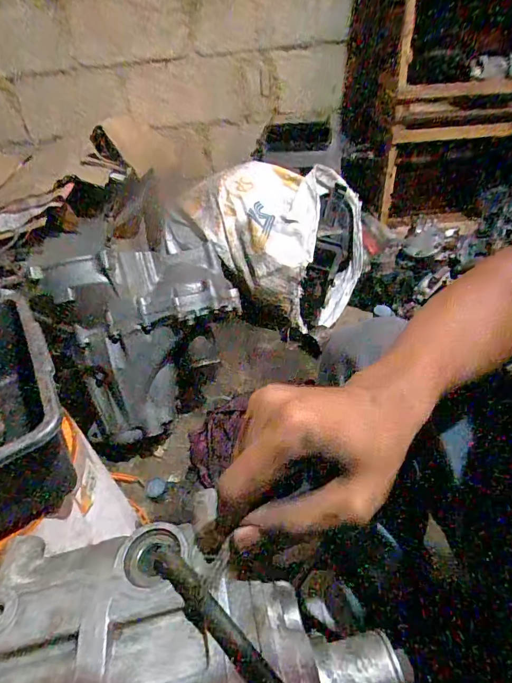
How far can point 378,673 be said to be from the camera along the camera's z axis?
0.216m

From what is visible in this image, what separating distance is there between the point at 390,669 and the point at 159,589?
0.131 metres

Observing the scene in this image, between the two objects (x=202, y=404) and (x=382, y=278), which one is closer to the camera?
(x=202, y=404)

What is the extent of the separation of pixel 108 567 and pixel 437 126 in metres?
1.454

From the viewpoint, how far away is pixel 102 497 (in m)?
0.562

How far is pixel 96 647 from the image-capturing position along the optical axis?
0.641ft

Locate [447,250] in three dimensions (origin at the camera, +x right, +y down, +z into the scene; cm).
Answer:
(56.1, -26.6, 118.3)

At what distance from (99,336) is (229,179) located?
0.608 m

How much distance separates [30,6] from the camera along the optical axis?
1.020 meters

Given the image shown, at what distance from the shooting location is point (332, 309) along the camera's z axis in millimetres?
1203

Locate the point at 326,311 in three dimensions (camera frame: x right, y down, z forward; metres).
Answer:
(0.209, -0.088, 1.195)

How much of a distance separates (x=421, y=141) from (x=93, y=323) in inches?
45.42

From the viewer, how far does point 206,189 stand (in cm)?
116.8

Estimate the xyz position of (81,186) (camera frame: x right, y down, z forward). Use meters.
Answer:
(-0.480, -0.425, 1.105)

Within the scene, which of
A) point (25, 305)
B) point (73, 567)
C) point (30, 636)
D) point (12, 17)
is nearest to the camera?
point (30, 636)

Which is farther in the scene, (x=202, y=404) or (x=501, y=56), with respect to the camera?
(x=501, y=56)

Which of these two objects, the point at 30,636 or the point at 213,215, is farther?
the point at 213,215

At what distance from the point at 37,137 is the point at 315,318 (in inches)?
44.21

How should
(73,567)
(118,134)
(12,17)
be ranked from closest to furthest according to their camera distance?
(73,567) → (12,17) → (118,134)

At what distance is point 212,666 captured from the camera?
0.185m

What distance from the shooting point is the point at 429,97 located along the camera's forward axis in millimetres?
1132

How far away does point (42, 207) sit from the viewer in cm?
107.3

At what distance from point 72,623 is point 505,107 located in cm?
157.3
